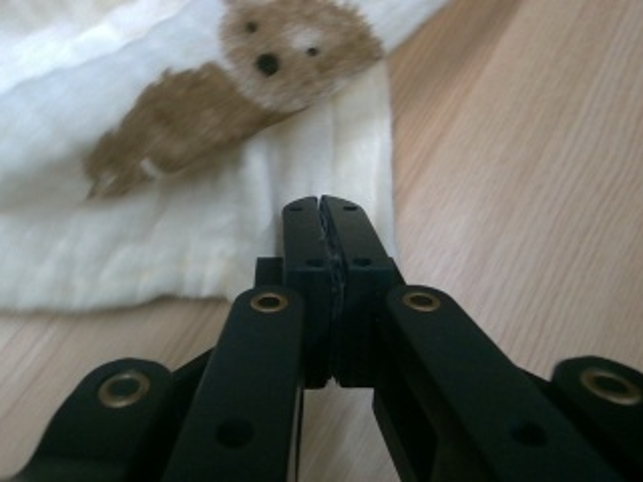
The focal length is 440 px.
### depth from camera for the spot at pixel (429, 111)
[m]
about 0.129 meters

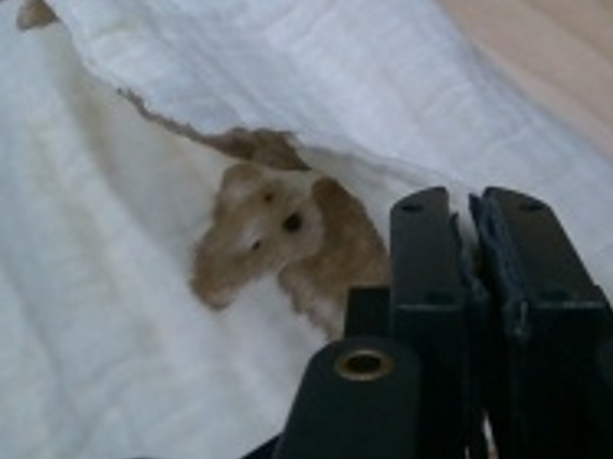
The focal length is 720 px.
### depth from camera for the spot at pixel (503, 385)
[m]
about 0.077 meters

